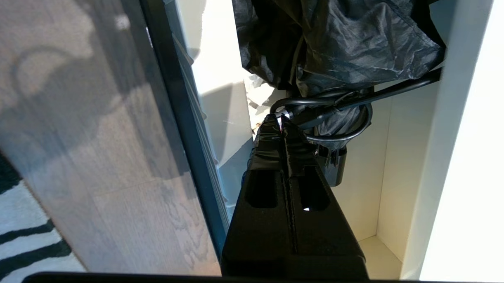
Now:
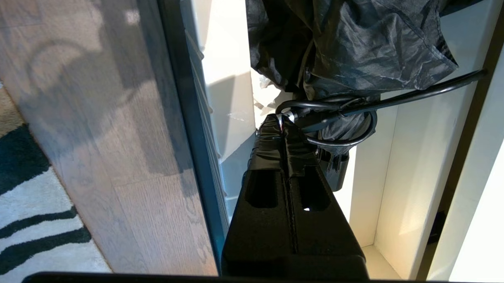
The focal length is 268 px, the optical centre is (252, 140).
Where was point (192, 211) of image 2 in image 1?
[176, 217]
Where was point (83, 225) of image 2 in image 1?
[61, 238]
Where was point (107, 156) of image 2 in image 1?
[83, 166]
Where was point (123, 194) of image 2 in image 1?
[102, 204]
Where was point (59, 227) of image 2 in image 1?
[35, 242]
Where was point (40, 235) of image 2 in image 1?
[15, 251]
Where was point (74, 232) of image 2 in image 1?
[52, 246]
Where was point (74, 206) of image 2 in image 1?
[50, 219]
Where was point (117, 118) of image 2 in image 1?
[90, 126]
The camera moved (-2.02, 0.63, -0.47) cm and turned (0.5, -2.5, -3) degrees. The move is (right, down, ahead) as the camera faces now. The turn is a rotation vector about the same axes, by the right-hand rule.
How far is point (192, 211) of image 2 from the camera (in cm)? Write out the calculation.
In image 1: (176, 217)
Lens distortion: small
Corrected for the turn = (176, 217) rotated by (-0.5, 2.5, 3) degrees = (184, 215)
Disparity in x = 184 − 192 = -8 px, too small to triangulate
Depth ≈ 69.2 cm
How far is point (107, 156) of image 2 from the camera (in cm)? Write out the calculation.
In image 1: (83, 166)
Lens distortion: small
Corrected for the turn = (83, 166) rotated by (-0.5, 2.5, 3) degrees = (98, 159)
Disparity in x = 98 − 107 = -9 px, too small to triangulate
Depth ≈ 56.7 cm
